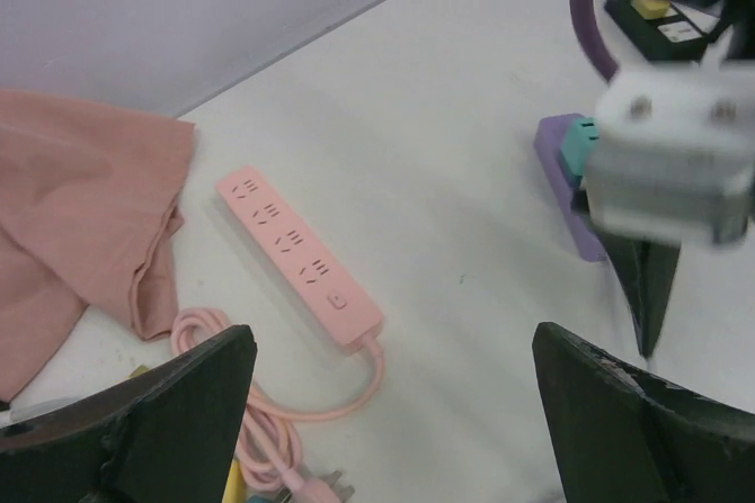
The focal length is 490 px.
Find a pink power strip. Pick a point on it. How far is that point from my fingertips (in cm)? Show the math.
Where the fingertips would meet: pixel (393, 332), depth ~ 14.9 cm
Pink power strip: pixel (344, 308), depth ~ 40.1 cm
Ahead = object depth - fingertip depth = 40.1 - 14.9 = 25.2 cm
Right of the fingertips ~ -4.4 cm
Down from the fingertips ~ 1.2 cm
Straight-line distance = sqrt(ahead**2 + right**2 + down**2) = sqrt(25.2**2 + (-4.4)**2 + 1.2**2) = 25.6 cm
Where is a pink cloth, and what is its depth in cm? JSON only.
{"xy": [52, 173], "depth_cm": 45.7}
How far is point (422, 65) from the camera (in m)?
0.599
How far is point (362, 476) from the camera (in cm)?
36.0
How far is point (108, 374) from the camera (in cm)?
41.3
